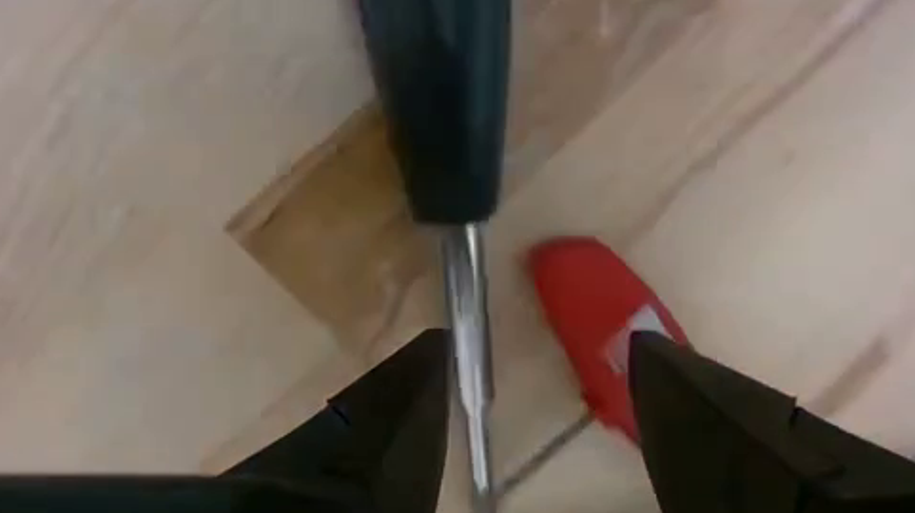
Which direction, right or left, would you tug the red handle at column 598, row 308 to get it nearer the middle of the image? Left
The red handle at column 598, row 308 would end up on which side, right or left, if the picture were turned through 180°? Left
